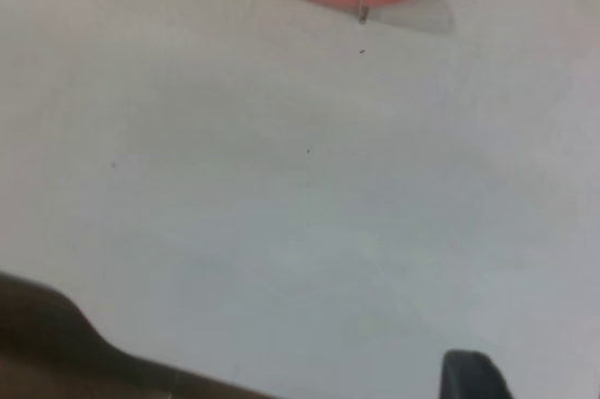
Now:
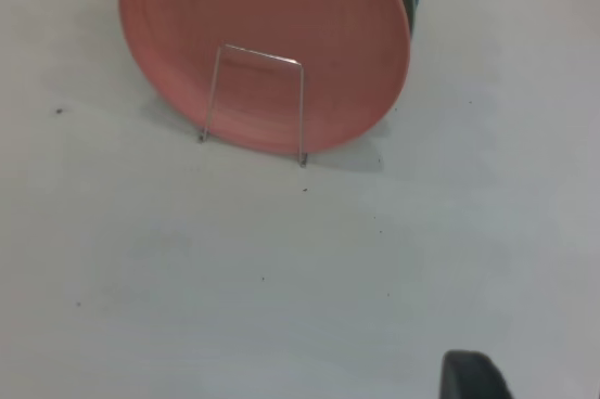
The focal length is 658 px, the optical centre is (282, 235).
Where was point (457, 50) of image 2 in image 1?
out of view
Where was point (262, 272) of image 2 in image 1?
[306, 144]
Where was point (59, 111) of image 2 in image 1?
out of view
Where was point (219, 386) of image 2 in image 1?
[254, 262]
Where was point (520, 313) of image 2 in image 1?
[585, 208]
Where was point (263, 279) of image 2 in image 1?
[307, 151]
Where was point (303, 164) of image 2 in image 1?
[362, 20]
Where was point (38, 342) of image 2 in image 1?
[71, 201]
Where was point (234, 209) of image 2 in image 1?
[282, 70]
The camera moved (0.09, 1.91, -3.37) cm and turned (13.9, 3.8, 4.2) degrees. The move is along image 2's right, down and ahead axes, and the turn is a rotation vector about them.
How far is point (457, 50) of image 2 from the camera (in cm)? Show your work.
Same point in image 1: out of view, so can't triangulate
Depth ~ 61.6 cm
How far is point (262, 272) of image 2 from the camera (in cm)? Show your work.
Same point in image 1: (306, 144)
Lens distortion: small
Without the rotation = (306, 144) rotated by (-13.9, -3.8, -4.2) degrees = (261, 304)
Shift in y = 304 - 272 = 32 px
Pixels from centre = 304 - 235 = 69 px
Depth = (focal length * move down - pixels from centre * move ahead) / shift = (658 * 1.91 - 69 * (-3.37)) / 32 = (1256.78 - (-232.53)) / 32 = 1489.31 / 32 = 46.5 cm
